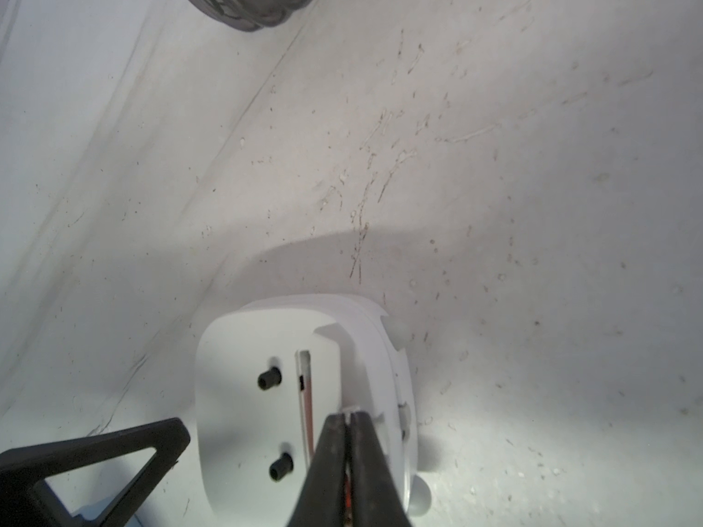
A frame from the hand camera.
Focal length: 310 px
Range to point 290,69?
(a) 97 millimetres
(b) 163 millimetres
Answer: b
Under 50 millimetres from the camera, point 377,384?
(a) Yes
(b) No
Answer: b
distance from camera to point 489,303?
(a) 361 millimetres
(b) 210 millimetres
(c) 72 millimetres
(d) 123 millimetres
Answer: d
How far are point 290,69 and point 489,303 from each other?
(a) 147 millimetres
(b) 294 millimetres
Answer: a
Tell me the distance from the camera to point 380,160.
(a) 283 millimetres
(b) 35 millimetres
(c) 141 millimetres
(d) 70 millimetres
Answer: c
Tell me how far it is between point 685,36 and point 380,160.
(a) 105 millimetres
(b) 423 millimetres
(c) 210 millimetres
Answer: a
Please give distance of point 689,463 from point 438,317.
(a) 177 millimetres
(b) 83 millimetres
(c) 375 millimetres
Answer: b
Estimate the camera's range to point 438,317.
(a) 131 millimetres
(b) 71 millimetres
Answer: a
